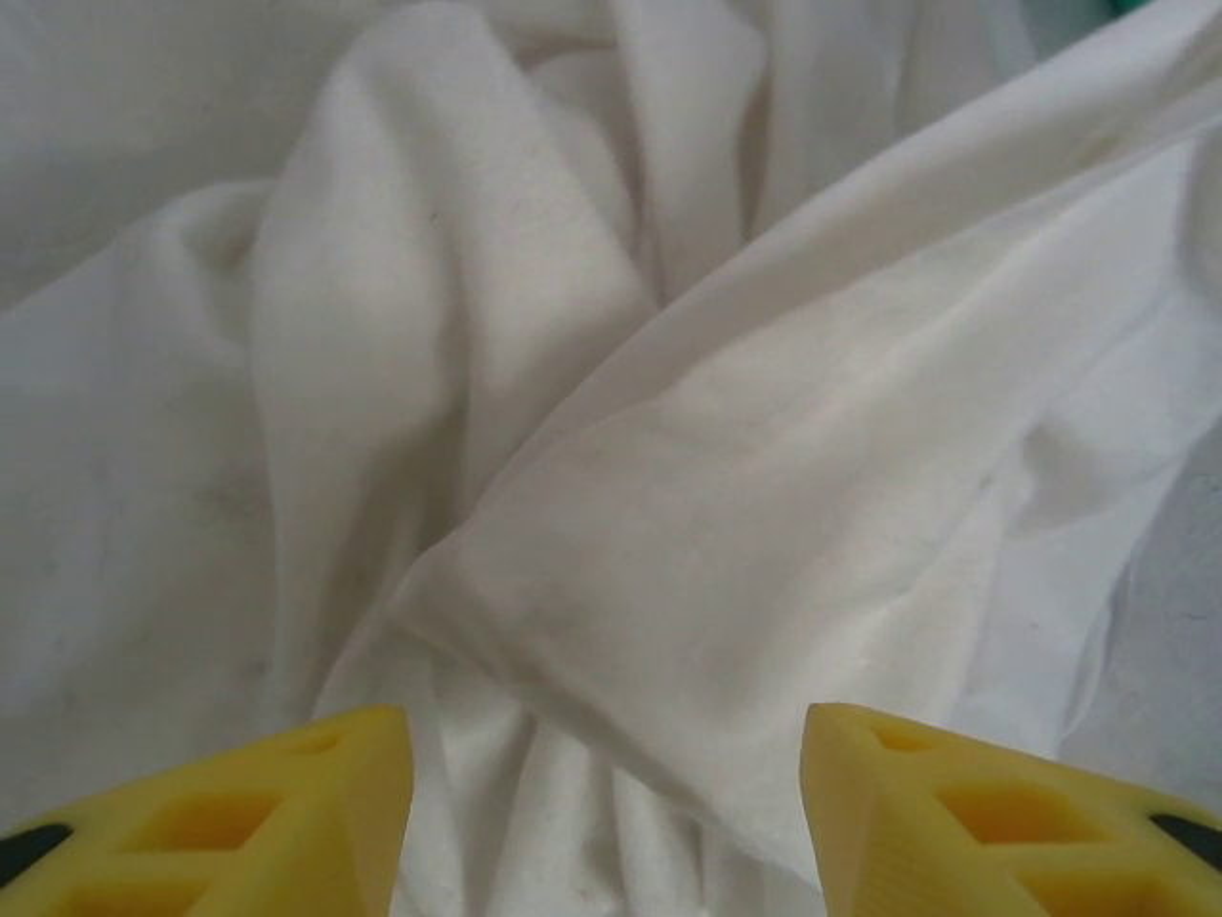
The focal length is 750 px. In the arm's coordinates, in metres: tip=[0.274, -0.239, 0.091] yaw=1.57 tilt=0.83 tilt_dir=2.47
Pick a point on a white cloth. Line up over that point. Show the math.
White cloth: pixel (367, 428)
Where the gripper would land: (461, 701)
Gap right in the image ≈ -0.025 m
Gap up in the image ≈ 0.040 m
Image right, in the arm's axes = (cos(yaw), sin(yaw)) = (cos(1.57), sin(1.57)) = (0.001, 1.000)
Image up, in the arm's axes = (-sin(yaw), cos(yaw)) = (-1.000, 0.001)
Move = gap right · image right + gap up · image up = -0.025 · (0.001, 1.000) + 0.040 · (-1.000, 0.001) = (-0.040, -0.025) m
Goal = tip + move = (0.274, -0.239) + (-0.040, -0.025) = (0.234, -0.264) m
Length of the move = √((-0.040)² + (-0.025)²) = 0.047 m
Lined up before moving (within 0.02 m)? 0.047 ≥ 0.02, so no
